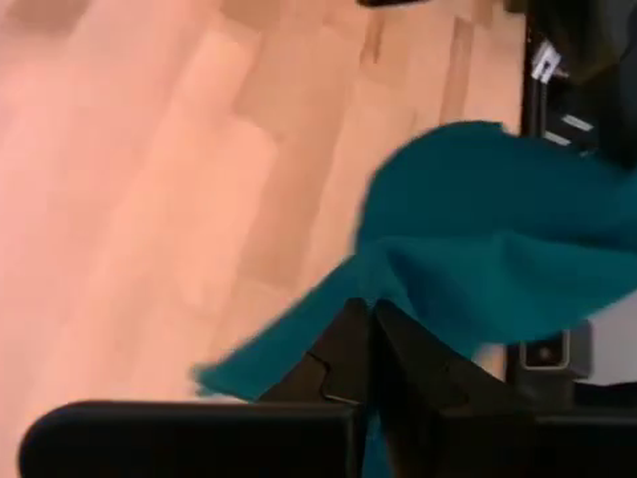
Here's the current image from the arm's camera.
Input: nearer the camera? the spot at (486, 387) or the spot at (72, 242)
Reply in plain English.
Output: Between the spot at (72, 242) and the spot at (486, 387), the nearer to the camera turns out to be the spot at (486, 387).
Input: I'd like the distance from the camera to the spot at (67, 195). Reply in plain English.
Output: From the lens, the spot at (67, 195) is about 0.309 meters away.
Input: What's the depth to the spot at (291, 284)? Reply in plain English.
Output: The spot at (291, 284) lies at roughly 0.334 meters from the camera.
